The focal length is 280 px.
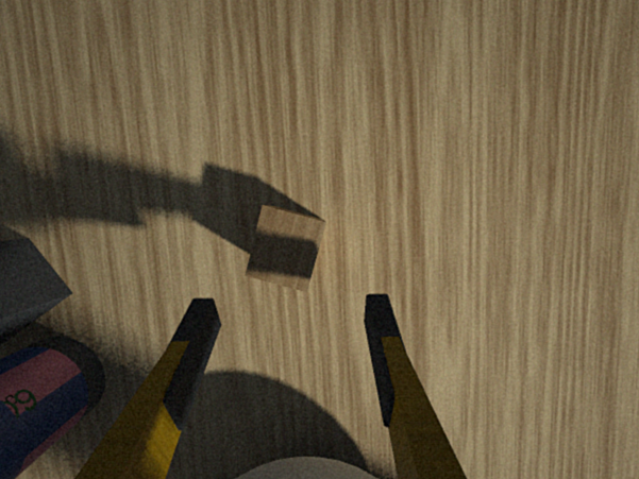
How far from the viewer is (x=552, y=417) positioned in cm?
20.1

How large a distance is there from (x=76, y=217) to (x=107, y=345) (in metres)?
0.088

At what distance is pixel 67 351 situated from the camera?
0.583 feet

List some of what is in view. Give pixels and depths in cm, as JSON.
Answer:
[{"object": "block", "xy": [285, 247], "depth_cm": 14.2}]

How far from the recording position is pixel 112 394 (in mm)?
193

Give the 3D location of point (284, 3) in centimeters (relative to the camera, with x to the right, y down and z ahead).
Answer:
(-2.1, -14.1, 16.9)

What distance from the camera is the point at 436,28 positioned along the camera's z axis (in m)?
0.172

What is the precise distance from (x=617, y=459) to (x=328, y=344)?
0.222 metres

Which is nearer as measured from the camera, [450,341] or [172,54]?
[172,54]

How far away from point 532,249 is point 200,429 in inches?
10.07

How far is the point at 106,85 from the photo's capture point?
17.2 centimetres

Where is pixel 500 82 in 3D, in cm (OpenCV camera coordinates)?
(11.1, -9.7, 17.6)

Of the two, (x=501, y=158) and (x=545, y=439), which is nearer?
(x=501, y=158)

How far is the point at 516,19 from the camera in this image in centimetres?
17.3

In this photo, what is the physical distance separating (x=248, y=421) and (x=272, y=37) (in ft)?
0.824

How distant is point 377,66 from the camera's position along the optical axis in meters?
0.174

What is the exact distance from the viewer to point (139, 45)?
170 millimetres
